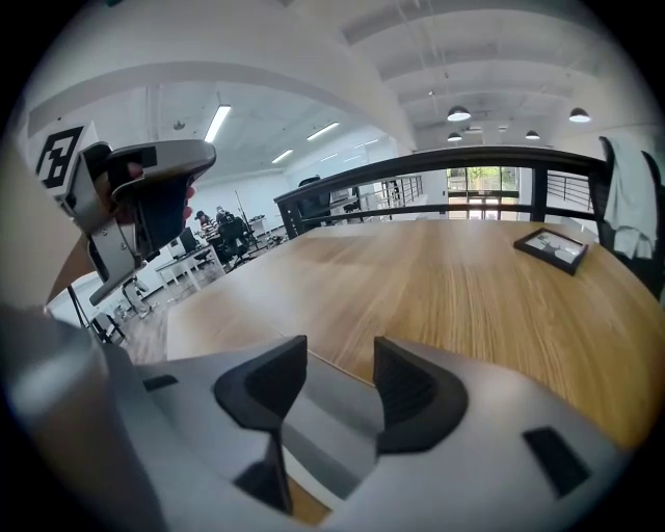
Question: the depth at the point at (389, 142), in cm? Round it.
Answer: About 417 centimeters

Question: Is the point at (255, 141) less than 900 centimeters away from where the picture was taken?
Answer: Yes

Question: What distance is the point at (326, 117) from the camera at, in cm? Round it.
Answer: About 362 centimeters

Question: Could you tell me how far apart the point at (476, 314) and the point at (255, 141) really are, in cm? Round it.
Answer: About 627 centimeters

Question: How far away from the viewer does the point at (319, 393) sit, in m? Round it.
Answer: About 0.12 meters

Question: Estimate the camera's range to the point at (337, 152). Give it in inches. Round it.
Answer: About 192 inches

